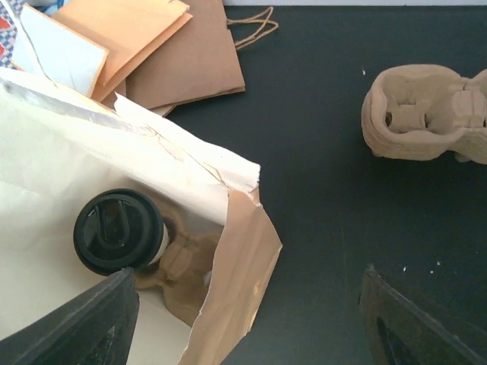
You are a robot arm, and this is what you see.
<question>Should the robot shift its gripper right or left to make more space between the gripper and the paper bag at (62, 159)?
[A] left
[B] right</question>
<answer>[B]</answer>
<question>Which sideways direction should the gripper take to stay clear of the round black lid?
[A] left
[B] right</question>
<answer>[B]</answer>
<question>To bring the round black lid over to the paper bag at (62, 159), does the robot need to move it down or up in the image?
[A] down
[B] up</question>
<answer>[B]</answer>
